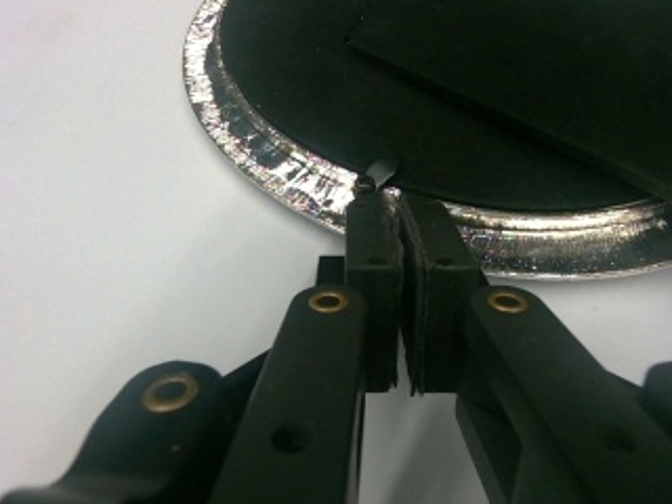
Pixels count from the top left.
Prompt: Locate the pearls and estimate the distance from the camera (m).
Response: not in this picture

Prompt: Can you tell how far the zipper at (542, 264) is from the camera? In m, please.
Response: no zipper in this image

Prompt: need distance the spot at pixel (450, 389) to the spot at pixel (190, 137)
In m, please.
Response: 0.107

Prompt: Give the pixel coordinates of the black backing.
Response: (339, 85)

